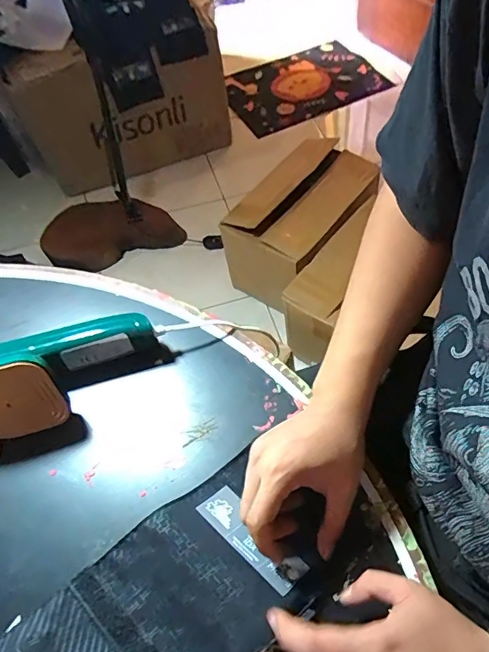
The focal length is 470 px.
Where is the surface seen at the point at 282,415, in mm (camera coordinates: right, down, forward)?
(40, 91, 458)

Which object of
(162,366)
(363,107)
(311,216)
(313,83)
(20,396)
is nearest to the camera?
(20,396)

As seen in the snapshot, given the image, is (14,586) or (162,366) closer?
(14,586)

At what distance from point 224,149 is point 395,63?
102.7cm

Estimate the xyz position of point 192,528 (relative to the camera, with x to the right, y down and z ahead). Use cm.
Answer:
(-4.1, 16.7, 36.8)

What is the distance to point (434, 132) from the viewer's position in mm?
327

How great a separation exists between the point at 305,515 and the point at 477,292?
0.233 meters

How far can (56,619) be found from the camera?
13.21 inches

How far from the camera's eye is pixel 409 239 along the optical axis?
0.392m

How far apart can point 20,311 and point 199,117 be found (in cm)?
114.3

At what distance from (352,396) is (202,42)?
4.329 feet

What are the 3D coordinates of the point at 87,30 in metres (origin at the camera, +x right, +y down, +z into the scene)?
(-0.346, -0.667, 1.283)

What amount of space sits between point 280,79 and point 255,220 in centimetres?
98.4

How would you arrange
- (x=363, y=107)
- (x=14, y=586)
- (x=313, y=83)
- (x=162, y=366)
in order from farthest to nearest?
(x=363, y=107) → (x=313, y=83) → (x=162, y=366) → (x=14, y=586)

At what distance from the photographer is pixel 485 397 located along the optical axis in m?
0.310

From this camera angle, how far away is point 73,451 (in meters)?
0.461

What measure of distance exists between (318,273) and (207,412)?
596mm

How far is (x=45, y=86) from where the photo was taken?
1371 mm

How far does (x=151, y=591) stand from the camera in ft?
1.139

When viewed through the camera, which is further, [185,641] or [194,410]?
[194,410]

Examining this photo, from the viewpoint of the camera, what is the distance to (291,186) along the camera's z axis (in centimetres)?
113.6

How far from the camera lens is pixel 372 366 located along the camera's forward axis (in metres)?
0.394

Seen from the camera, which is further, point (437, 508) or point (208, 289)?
point (208, 289)
